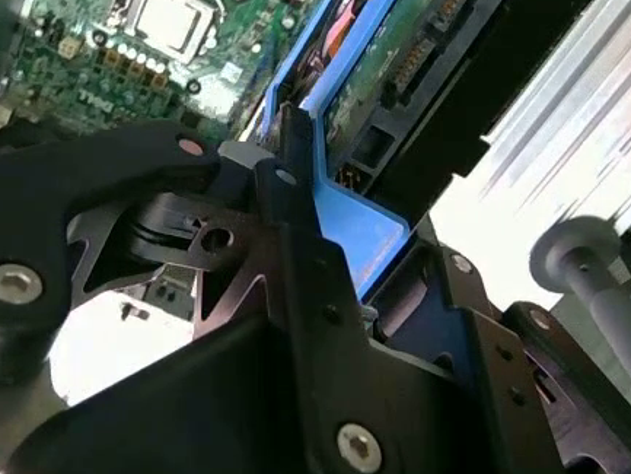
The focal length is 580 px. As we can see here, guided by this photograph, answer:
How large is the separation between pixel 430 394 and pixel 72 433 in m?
0.05

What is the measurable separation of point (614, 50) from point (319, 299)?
0.45 meters

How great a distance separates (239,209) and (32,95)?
1.262 ft

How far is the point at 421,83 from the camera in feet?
0.42

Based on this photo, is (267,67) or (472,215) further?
(472,215)

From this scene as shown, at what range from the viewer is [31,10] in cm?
39.0

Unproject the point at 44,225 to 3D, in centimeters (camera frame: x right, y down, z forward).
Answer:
(-3.6, -0.2, 7.6)

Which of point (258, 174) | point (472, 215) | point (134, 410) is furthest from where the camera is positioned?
point (472, 215)

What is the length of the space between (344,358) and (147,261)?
0.152ft

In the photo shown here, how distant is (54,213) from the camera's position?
0.08 m

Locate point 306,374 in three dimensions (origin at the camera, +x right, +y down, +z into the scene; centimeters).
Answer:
(-0.1, 1.7, 7.1)

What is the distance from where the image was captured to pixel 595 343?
1764 mm

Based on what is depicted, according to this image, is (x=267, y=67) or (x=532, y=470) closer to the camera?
(x=532, y=470)

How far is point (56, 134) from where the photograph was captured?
1.289 ft

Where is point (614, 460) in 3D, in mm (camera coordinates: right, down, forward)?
(49, 37, 97)

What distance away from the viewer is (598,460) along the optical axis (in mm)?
99

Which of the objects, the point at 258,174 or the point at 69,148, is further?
the point at 258,174

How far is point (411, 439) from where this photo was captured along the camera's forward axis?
0.08 meters

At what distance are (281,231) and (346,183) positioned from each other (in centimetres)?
4.9

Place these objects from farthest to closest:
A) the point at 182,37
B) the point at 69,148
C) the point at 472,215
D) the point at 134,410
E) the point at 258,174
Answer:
1. the point at 472,215
2. the point at 182,37
3. the point at 258,174
4. the point at 69,148
5. the point at 134,410

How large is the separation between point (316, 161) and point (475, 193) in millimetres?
391

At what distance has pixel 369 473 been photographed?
2.57 inches

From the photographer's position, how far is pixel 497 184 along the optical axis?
1.627 feet
